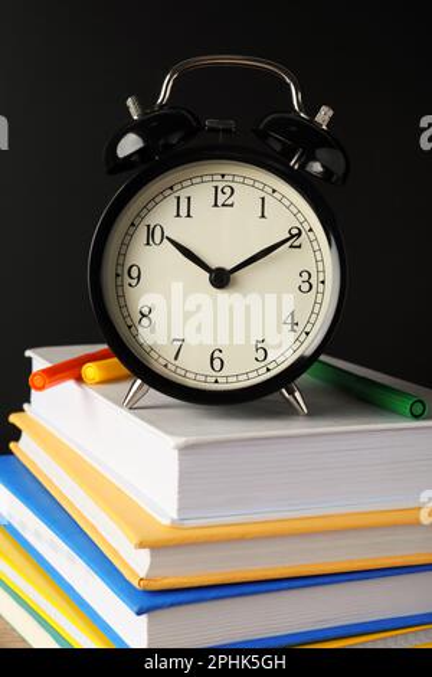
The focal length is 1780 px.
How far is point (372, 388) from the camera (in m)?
0.732
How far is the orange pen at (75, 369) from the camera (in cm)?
76.2
